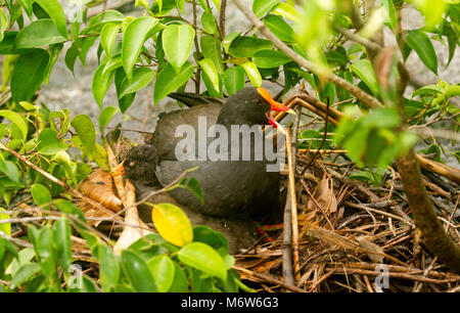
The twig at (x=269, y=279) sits 1024mm from the camera.
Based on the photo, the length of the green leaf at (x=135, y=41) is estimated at 84mm.
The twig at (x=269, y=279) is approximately 6mm in width.
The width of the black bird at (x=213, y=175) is 199mm.
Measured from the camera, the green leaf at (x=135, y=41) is 1093mm away.
